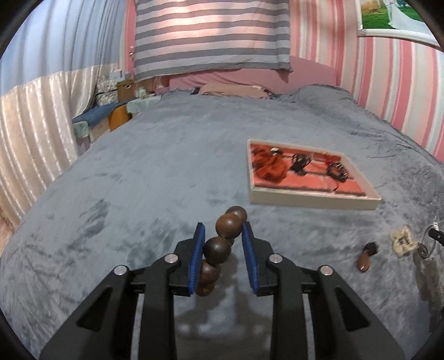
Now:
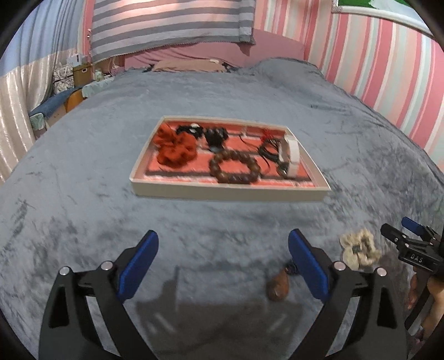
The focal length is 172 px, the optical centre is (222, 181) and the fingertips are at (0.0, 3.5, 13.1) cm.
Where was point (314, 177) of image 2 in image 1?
[367, 192]
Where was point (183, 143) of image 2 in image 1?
[278, 163]
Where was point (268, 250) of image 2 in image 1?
[353, 240]
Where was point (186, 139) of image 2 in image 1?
[280, 160]
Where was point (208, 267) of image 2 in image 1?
[321, 251]
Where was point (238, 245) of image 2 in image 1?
[335, 236]
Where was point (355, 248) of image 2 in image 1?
[400, 240]
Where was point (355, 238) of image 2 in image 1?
[400, 233]
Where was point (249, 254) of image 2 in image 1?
[342, 242]
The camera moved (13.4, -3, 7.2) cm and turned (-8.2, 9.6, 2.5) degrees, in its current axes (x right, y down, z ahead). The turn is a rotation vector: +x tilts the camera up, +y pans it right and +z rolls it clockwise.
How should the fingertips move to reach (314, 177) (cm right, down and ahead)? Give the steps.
Match in image 1: (367, 192)
Lens distortion: too large to triangulate
Depth ≈ 31.2 cm
Right of the camera ≈ 18.6 cm
Down from the camera ≈ -0.8 cm
From the fingertips = (right, down, depth) - fingertips = (18.6, -0.8, 31.2) - (0.0, 3.5, 13.1) = (18.6, -4.3, 18.1) cm
Between the fingers? no
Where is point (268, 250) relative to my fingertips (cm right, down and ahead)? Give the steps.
Match in image 1: (353, 240)
Lens distortion: too large to triangulate
Depth ≈ 20.3 cm
Right of the camera ≈ 6.0 cm
Down from the camera ≈ 8.9 cm
From the fingertips = (right, down, depth) - fingertips = (6.0, 8.9, 20.3) - (0.0, 3.5, 13.1) = (6.0, 5.4, 7.2) cm
Between the fingers? no
